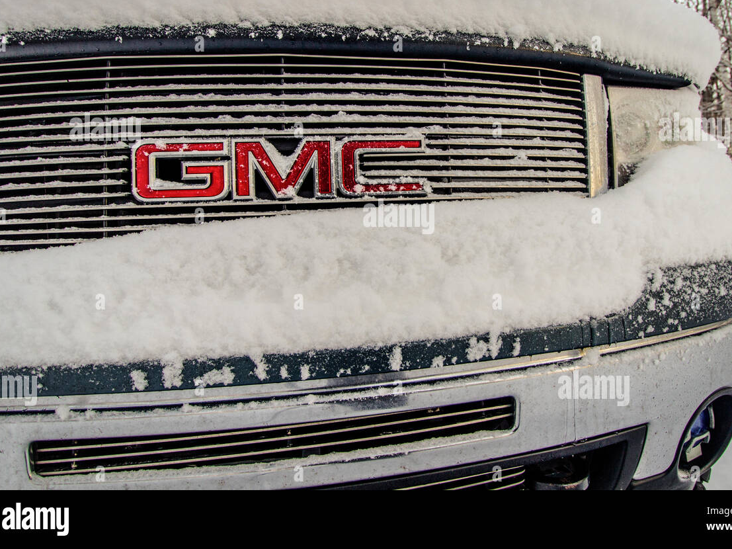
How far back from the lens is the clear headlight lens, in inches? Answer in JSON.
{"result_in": 45.5}

